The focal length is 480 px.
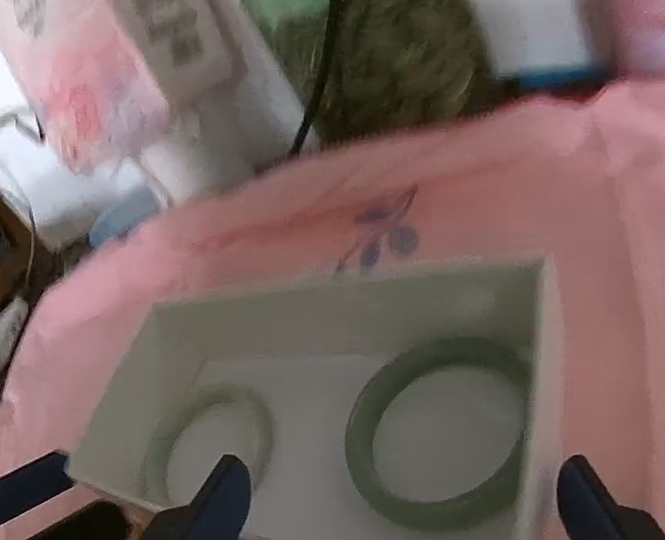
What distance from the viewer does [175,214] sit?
1.055 feet

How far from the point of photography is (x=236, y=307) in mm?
207

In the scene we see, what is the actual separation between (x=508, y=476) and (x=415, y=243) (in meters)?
0.131

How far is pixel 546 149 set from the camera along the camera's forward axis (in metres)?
0.228

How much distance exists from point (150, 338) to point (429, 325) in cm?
13.7

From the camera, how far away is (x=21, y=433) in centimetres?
31.7

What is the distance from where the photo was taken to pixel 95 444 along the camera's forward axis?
187mm

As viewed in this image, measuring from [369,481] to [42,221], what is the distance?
2.138ft

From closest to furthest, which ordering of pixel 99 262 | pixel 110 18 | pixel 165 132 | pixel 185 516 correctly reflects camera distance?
pixel 185 516
pixel 110 18
pixel 165 132
pixel 99 262

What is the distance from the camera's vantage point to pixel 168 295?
31.8 centimetres

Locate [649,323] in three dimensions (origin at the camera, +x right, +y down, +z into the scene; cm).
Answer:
(11.2, 1.6, 14.4)

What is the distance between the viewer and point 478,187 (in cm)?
24.1

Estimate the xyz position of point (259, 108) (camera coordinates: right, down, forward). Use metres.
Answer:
(-0.063, -0.134, 0.380)

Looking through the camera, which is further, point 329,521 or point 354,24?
point 354,24

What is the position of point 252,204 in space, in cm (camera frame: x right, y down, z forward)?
(-4.6, -3.8, 27.2)

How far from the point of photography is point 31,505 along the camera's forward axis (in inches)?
6.55

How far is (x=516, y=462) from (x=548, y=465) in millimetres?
30

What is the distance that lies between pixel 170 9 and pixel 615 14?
25.8 centimetres

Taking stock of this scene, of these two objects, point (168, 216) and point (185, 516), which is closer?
point (185, 516)

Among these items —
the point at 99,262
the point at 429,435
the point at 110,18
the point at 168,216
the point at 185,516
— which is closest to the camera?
the point at 185,516

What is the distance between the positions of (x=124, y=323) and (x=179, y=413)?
135 millimetres

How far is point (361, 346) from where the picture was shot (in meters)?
0.196

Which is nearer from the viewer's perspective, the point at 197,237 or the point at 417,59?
the point at 417,59
